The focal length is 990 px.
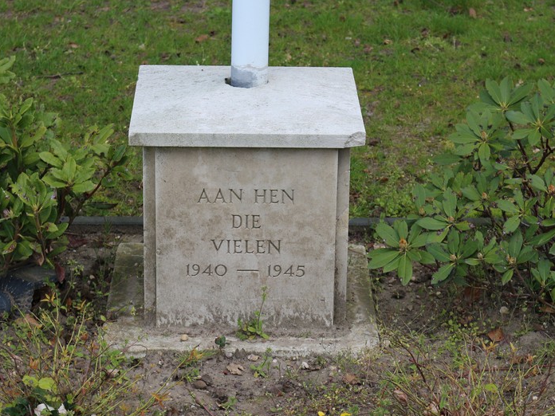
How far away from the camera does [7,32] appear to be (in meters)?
7.47

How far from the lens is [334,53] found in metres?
7.35

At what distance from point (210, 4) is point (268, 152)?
457cm

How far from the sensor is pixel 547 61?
7171mm

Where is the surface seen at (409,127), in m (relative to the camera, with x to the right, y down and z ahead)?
(0.84, -0.52, 6.36)

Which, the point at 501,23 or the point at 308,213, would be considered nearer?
the point at 308,213

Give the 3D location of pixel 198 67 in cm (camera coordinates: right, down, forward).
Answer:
(-37, -66, 469)

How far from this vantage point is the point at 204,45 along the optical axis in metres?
7.42

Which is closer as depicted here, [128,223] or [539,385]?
[539,385]

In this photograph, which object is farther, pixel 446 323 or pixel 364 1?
pixel 364 1

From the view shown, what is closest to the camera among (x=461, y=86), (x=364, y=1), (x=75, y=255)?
(x=75, y=255)

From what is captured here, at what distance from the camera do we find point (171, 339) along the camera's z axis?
4.18 metres

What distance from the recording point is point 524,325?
4.30 meters

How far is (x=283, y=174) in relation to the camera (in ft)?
13.0

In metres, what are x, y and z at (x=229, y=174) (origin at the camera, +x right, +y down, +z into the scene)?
(-0.19, -0.13, 3.96)

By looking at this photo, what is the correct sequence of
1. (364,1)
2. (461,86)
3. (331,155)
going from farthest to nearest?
(364,1), (461,86), (331,155)

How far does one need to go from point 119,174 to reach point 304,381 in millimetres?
1329

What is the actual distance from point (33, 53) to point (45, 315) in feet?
11.9

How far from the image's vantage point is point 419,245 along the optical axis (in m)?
4.06

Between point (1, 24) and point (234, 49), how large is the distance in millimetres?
4001

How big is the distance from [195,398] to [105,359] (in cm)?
39

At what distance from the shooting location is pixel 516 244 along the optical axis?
13.4ft

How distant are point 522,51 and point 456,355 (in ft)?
13.0
